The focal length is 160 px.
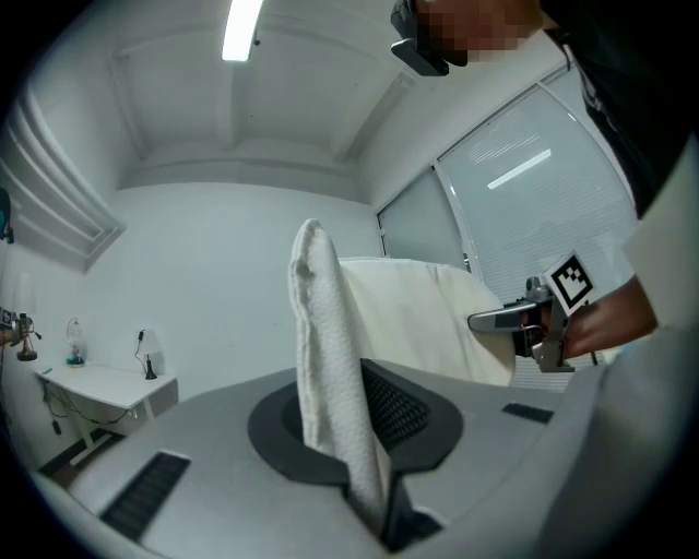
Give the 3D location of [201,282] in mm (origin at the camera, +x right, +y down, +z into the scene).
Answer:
(-1271, 31, 1135)

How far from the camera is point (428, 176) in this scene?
1.361 metres

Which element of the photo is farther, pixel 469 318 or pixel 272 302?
pixel 272 302

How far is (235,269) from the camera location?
1.291 metres

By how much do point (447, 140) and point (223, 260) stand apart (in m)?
2.330

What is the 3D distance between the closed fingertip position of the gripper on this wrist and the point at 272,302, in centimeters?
145.1

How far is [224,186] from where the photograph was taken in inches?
53.85

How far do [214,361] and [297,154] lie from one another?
2697 mm

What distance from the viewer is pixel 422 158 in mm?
1411

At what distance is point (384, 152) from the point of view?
188.6 cm

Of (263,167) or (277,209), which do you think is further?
(263,167)

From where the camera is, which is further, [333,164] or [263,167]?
[333,164]

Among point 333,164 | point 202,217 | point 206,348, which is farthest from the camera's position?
point 333,164

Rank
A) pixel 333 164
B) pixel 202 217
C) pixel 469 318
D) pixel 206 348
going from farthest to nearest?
pixel 333 164, pixel 202 217, pixel 206 348, pixel 469 318

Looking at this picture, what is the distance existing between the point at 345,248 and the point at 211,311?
144.2cm

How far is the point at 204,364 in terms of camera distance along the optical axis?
1005 millimetres

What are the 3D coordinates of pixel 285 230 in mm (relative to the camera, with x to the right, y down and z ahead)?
(-648, -483, 1568)

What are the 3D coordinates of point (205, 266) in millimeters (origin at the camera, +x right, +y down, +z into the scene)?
(-1261, -103, 1176)

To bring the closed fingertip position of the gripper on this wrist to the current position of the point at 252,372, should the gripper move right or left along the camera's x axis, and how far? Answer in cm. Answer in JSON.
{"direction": "left", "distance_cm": 82.2}

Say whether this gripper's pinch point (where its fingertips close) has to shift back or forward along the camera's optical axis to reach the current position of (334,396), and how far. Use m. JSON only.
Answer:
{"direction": "back", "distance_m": 0.039}

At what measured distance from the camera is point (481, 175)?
0.950m

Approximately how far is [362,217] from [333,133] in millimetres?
1459

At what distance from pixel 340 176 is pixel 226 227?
180.1 centimetres

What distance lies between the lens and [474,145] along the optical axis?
0.933 m

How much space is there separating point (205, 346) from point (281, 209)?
1485mm

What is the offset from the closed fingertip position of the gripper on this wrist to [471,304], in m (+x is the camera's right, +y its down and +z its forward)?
(0.161, -0.018, 0.088)

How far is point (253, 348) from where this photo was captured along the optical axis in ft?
3.985
